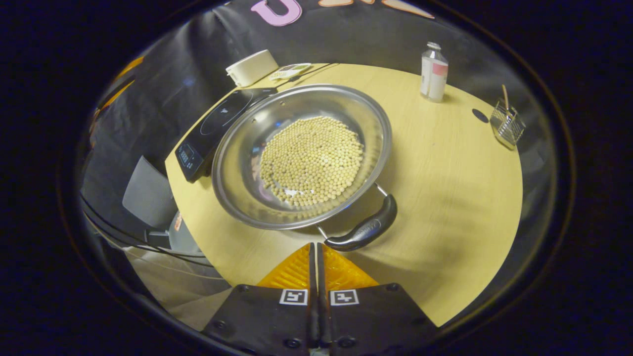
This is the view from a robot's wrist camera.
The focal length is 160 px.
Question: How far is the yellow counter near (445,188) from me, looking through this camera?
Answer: 17.9 cm

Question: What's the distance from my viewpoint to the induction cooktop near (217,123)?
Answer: 32.2 cm

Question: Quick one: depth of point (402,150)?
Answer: 22.5 cm

